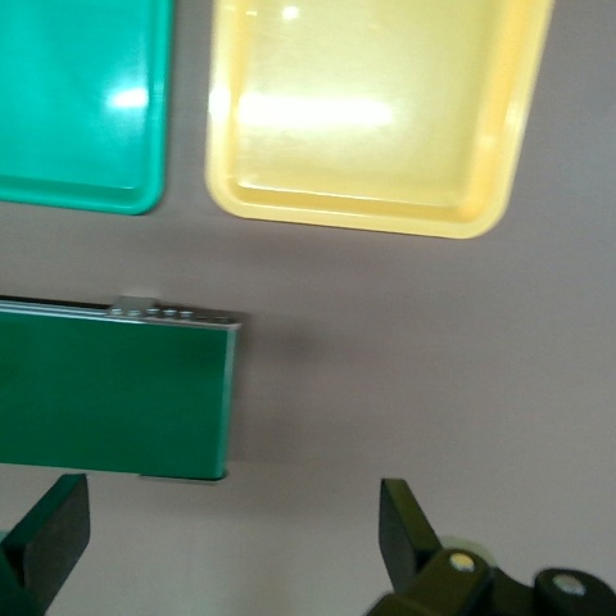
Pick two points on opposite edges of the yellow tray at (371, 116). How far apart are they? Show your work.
Actual size ≈ 27.1 cm
Opposite edges: (208, 107), (527, 120)
Size in the image = √((527 - 208)² + (120 - 107)²) = 319 px
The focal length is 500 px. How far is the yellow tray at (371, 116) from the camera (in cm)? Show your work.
Distance = focal length × actual size / size in the image = 500 × 27.1 / 319 = 42.5 cm
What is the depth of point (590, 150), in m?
0.451
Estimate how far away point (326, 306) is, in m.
0.490
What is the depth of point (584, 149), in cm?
45.0
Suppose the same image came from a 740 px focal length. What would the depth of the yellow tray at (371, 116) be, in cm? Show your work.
Distance = focal length × actual size / size in the image = 740 × 27.1 / 319 = 62.9 cm
